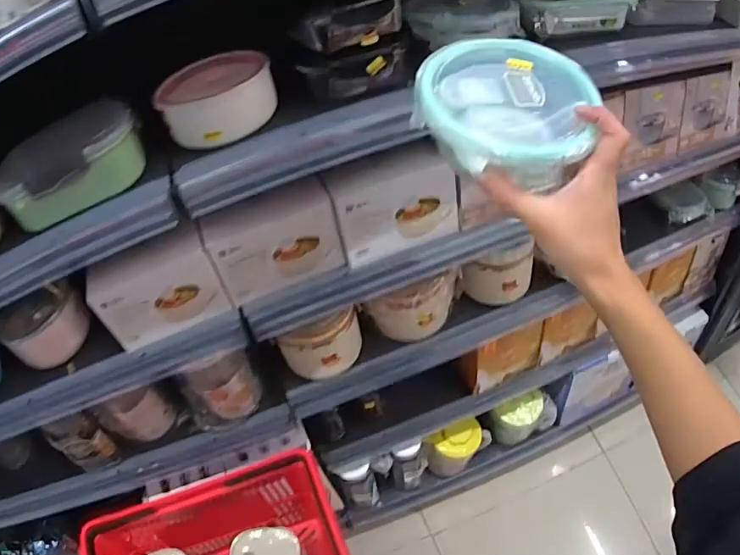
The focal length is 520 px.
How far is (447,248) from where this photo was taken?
2.594 ft

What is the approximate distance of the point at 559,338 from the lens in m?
1.138

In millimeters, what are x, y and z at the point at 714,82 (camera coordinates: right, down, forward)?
(656, -376, 774)

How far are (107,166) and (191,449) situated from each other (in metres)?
0.587

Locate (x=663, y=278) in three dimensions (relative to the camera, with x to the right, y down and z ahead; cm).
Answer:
(73.8, -1.5, 116.1)

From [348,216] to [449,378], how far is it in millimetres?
735

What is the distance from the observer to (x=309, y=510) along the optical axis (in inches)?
38.32

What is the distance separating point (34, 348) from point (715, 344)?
1.833 metres

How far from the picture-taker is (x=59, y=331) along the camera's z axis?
2.207 feet

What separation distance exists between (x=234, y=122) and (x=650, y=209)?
35.91 inches

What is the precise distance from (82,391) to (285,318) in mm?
342

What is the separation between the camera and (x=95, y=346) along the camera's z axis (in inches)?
28.04

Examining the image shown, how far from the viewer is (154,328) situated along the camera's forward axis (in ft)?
2.244

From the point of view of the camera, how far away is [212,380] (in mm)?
826

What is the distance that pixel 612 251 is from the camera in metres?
0.372

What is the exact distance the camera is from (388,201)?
700 millimetres

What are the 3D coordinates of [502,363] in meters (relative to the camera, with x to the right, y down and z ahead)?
(0.290, 0.182, 1.105)
